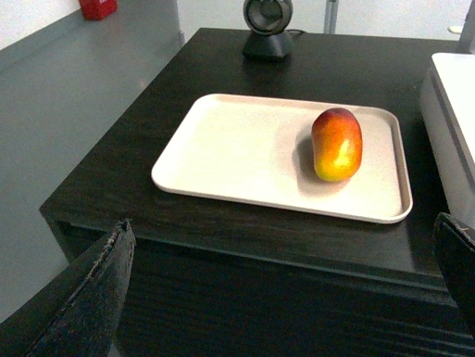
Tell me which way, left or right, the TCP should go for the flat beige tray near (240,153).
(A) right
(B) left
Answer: (B)
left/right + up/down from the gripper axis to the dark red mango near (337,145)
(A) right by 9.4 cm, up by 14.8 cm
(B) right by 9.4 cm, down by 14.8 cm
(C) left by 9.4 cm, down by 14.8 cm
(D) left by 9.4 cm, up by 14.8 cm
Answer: (B)
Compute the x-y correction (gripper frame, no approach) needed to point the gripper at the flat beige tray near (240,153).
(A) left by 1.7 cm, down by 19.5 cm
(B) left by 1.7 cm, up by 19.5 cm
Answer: (A)
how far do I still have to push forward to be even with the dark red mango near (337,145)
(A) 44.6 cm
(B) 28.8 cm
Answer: (B)
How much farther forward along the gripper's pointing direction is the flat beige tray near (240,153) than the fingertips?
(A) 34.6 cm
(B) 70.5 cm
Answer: (A)
